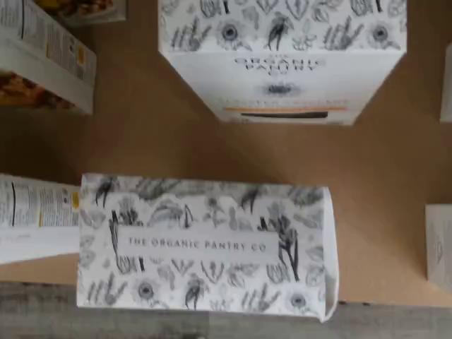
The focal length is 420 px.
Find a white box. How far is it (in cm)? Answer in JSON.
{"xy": [263, 60], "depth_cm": 22.2}
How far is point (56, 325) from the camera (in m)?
0.47
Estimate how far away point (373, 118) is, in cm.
37.7
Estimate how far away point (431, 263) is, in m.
0.35
